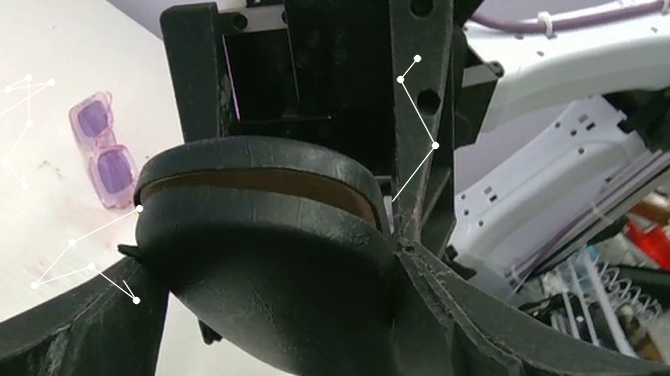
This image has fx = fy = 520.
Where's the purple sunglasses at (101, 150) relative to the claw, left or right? left
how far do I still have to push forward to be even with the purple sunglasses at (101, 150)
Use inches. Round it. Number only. 12
